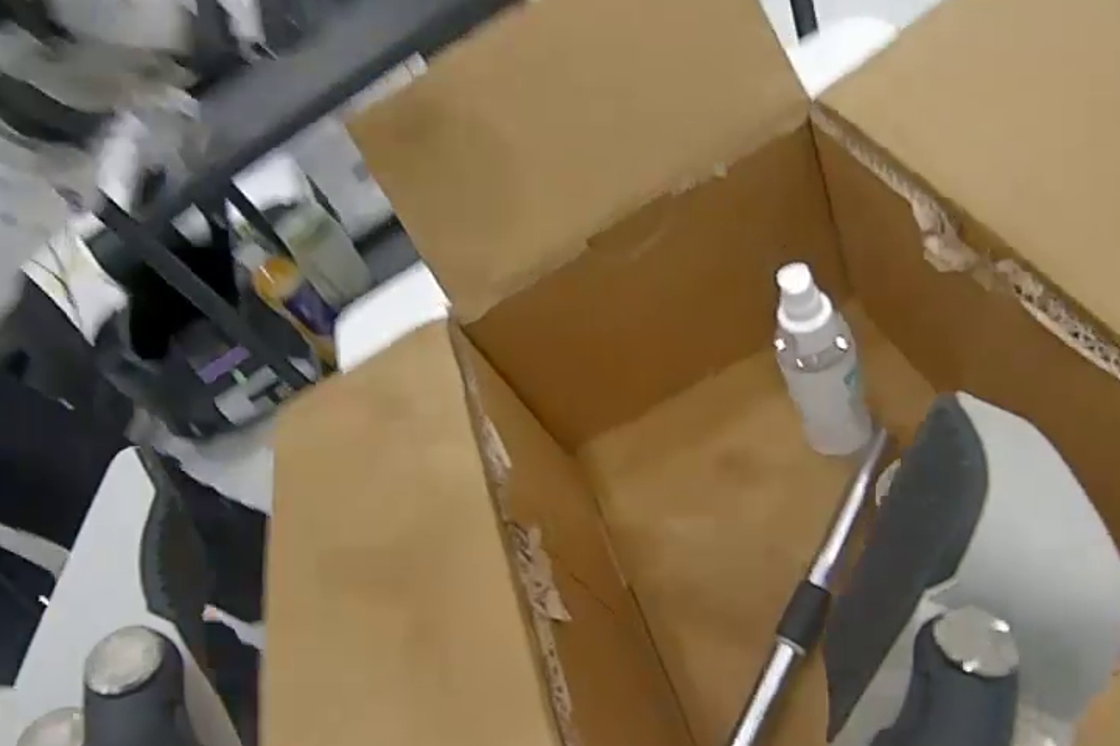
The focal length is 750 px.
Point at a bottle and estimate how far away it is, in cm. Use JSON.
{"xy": [814, 339], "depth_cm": 37.3}
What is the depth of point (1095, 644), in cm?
7.5
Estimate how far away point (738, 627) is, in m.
0.408
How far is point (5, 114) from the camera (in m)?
0.333
